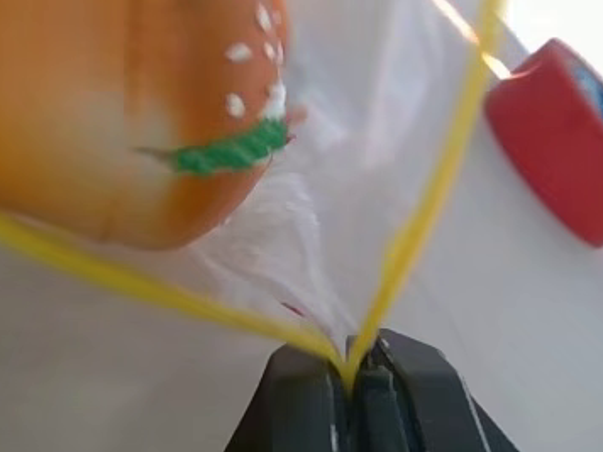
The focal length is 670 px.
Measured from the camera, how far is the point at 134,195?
9.1 cm

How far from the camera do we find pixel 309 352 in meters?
0.080

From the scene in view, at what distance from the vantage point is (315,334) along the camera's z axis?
3.24 inches

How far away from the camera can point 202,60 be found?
0.086m

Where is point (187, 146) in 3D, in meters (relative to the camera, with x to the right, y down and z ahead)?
(-0.015, -0.010, 0.090)

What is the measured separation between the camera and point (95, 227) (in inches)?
3.71

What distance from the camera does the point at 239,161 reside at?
9.5 centimetres

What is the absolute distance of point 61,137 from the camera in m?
0.086

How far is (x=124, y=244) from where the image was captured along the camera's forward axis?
98mm

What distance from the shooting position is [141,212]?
9.3cm
